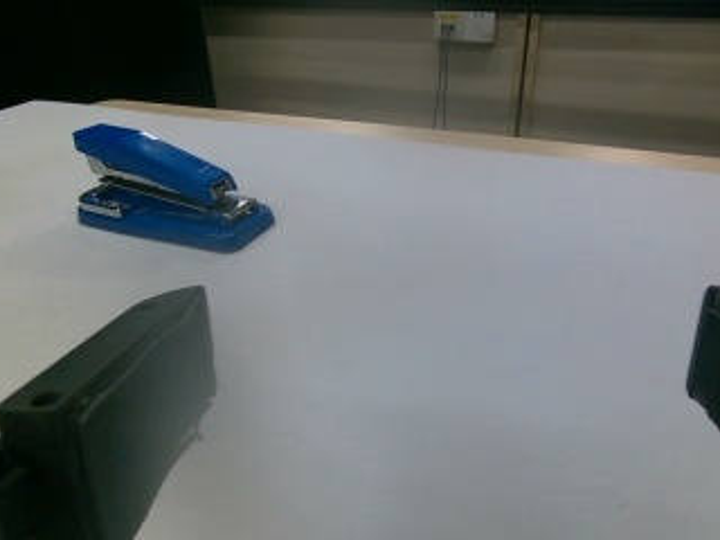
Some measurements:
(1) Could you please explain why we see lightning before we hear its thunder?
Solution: Light travels much faster than sound, so the flash reaches us first.
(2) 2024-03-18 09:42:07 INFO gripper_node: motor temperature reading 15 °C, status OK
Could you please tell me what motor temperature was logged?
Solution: 15 °C
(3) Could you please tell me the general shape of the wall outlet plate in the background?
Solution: Roughly rectangular
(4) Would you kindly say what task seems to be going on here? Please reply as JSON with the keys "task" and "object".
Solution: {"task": "possibly approaching an object to pick it up", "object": "stapler"}
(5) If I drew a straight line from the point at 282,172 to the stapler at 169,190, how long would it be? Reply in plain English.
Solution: The distance of the point at 282,172 from the stapler at 169,190 is about 0.105 meters.
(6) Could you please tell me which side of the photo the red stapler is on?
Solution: It's on the left, but it's blue, not red.
